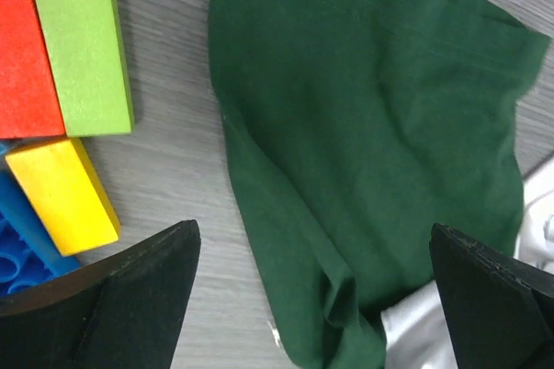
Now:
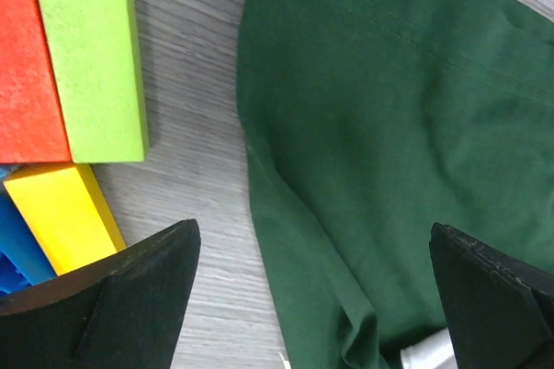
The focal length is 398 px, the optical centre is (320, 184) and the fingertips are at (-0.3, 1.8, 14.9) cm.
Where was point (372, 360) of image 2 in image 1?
[353, 318]
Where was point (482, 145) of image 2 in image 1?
[433, 108]
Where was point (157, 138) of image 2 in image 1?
[141, 114]
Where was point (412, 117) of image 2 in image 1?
[368, 85]
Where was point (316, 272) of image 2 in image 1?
[295, 236]
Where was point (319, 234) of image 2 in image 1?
[295, 200]
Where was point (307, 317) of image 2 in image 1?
[289, 281]
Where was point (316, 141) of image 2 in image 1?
[285, 112]
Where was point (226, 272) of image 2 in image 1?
[211, 241]
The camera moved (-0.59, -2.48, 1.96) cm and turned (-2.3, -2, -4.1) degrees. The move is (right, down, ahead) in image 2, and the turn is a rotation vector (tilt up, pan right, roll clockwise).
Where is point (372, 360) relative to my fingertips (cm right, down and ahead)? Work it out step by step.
In image 1: (353, 318)
Lens distortion: small
Without the rotation = (353, 318) rotated by (2.3, 2, 4.1) degrees = (357, 303)
Disparity in y = 303 - 360 = -57 px
Pixels from centre = 303 - 184 = 119 px
Depth = (focal length * move down - pixels from centre * move ahead) / disparity = (398 * (-2.48) - 119 * 1.96) / (-57) = (-987.04 - 233.24) / (-57) = -1220.28 / (-57) = 21.4 cm
Right of the camera = (x - centre x) * depth / focal length = (372 - 320) * 21.4 / 398 = 2.8 cm
Down from the camera = (y - centre y) * depth / focal length = (360 - 184) * 21.4 / 398 = 9.5 cm
From the fingertips = (right, down, depth) - fingertips = (2.8, 9.5, 21.4) - (-0.3, 1.8, 14.9) = (3.1, 7.7, 6.5) cm
Would closing now pinch that exact spot? no
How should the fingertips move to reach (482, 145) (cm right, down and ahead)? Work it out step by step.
In image 1: (433, 108)
Lens distortion: small
Without the rotation = (433, 108) rotated by (2.3, 2, 4.1) degrees = (455, 99)
Disparity in y = 99 - 145 = -46 px
Pixels from centre = 99 - 184 = -85 px
Depth = (focal length * move down - pixels from centre * move ahead) / disparity = (398 * (-2.48) - (-85) * 1.96) / (-46) = (-987.04 - (-166.6)) / (-46) = -820.44 / (-46) = 17.8 cm
Right of the camera = (x - centre x) * depth / focal length = (482 - 320) * 17.8 / 398 = 7.2 cm
Down from the camera = (y - centre y) * depth / focal length = (145 - 184) * 17.8 / 398 = -1.7 cm
From the fingertips = (right, down, depth) - fingertips = (7.2, -1.7, 17.8) - (-0.3, 1.8, 14.9) = (7.5, -3.5, 2.9) cm
Would closing now pinch that exact spot? no
